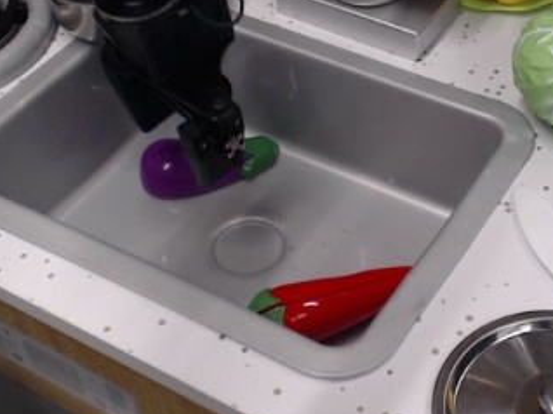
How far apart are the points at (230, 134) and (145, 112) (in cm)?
8.4
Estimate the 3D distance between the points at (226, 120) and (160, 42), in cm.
4.6
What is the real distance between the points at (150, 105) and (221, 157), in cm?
5.9
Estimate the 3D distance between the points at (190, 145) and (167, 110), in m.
0.072
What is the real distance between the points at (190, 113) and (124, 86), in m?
0.051
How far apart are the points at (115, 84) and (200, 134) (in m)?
0.075
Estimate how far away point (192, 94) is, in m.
0.485
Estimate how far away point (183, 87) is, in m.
0.488
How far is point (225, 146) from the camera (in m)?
0.494
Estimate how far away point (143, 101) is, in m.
0.549
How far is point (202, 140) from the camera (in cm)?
49.2
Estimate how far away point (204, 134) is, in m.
0.491
